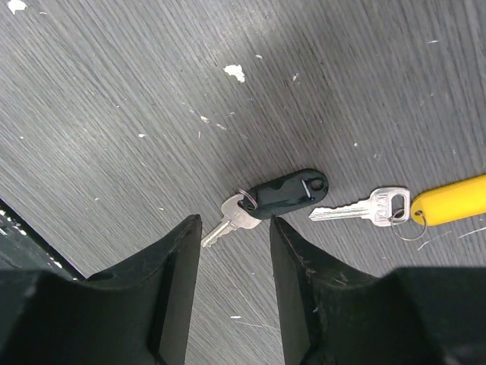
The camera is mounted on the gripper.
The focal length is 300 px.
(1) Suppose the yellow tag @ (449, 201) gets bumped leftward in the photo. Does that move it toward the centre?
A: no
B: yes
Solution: B
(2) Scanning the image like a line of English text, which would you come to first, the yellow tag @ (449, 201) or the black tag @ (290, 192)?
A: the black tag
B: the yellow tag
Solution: A
